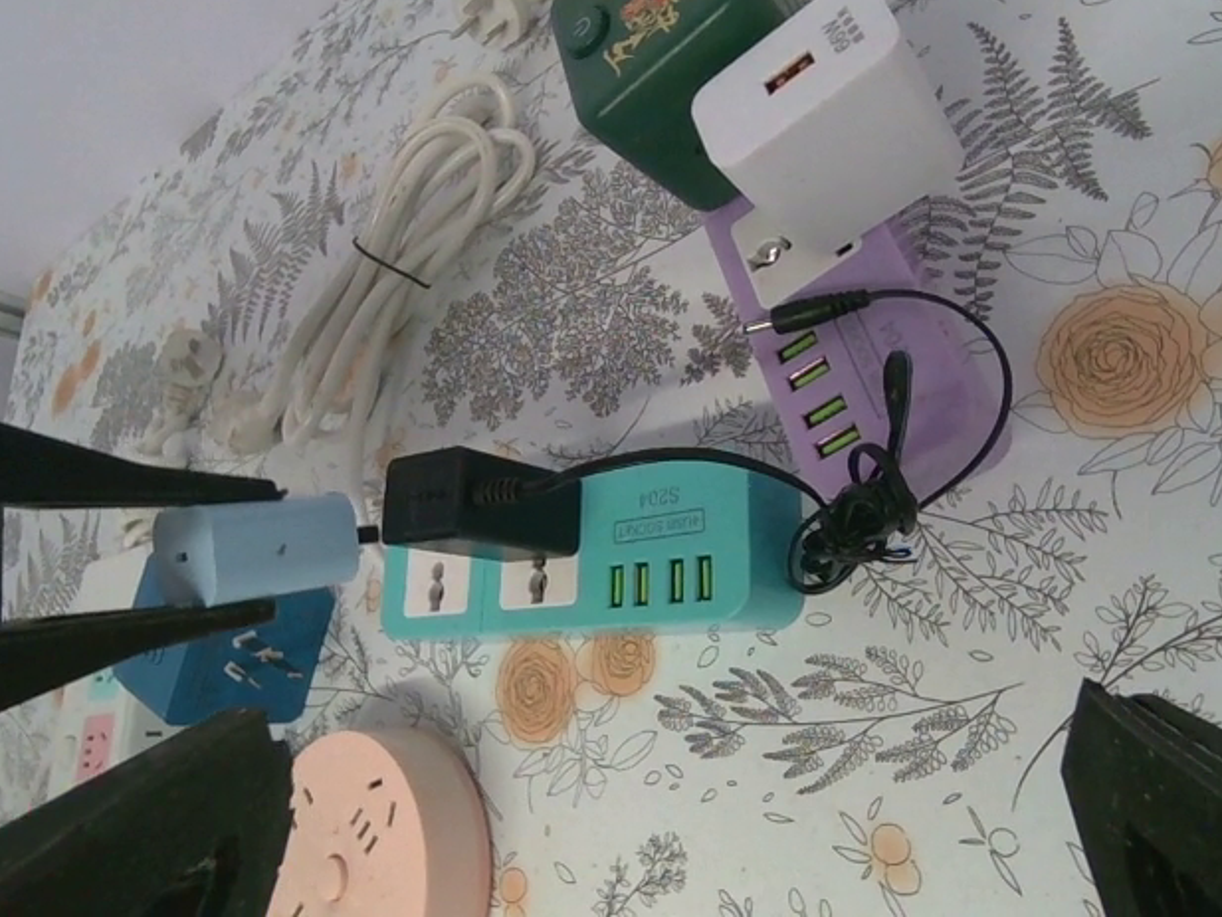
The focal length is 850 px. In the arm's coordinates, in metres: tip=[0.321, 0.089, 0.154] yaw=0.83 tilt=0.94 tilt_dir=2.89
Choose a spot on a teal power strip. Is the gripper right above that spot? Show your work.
Teal power strip: at (688, 521)
Spot straight below the gripper: (1022, 752)
Offset right in the image: about -0.076 m
Offset up in the image: about 0.064 m
Image right, in the arm's axes = (cos(yaw), sin(yaw)) = (cos(0.83), sin(0.83)) = (0.675, 0.738)
Image up, in the arm's axes = (-sin(yaw), cos(yaw)) = (-0.738, 0.675)
Move = offset right * image right + offset up * image up = -0.076 * (0.675, 0.738) + 0.064 * (-0.738, 0.675) = (-0.099, -0.013) m
New position = tip + move = (0.321, 0.089) + (-0.099, -0.013) = (0.222, 0.076) m
Length of the move = sqrt((-0.099)^2 + (-0.013)^2) = 0.100 m
Lined up (within 0.02 m)? 0.100 >= 0.02, so no
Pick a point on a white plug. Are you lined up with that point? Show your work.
White plug: at (828, 90)
Spot straight below the gripper: (1022, 752)
Offset right in the image: about -0.002 m
Offset up in the image: about 0.138 m
Image right, in the arm's axes = (cos(yaw), sin(yaw)) = (cos(0.83), sin(0.83)) = (0.675, 0.738)
Image up, in the arm's axes = (-sin(yaw), cos(yaw)) = (-0.738, 0.675)
Move = offset right * image right + offset up * image up = -0.002 * (0.675, 0.738) + 0.138 * (-0.738, 0.675) = (-0.103, 0.092) m
New position = tip + move = (0.321, 0.089) + (-0.103, 0.092) = (0.218, 0.181) m
Length of the move = sqrt((-0.103)^2 + 0.092^2) = 0.138 m
Lined up (within 0.02 m)? 0.138 >= 0.02, so no
